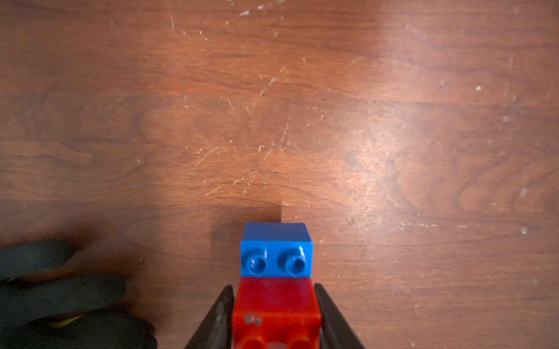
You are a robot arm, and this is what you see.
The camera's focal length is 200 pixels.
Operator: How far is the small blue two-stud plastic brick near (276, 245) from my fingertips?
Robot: About 2.5 cm.
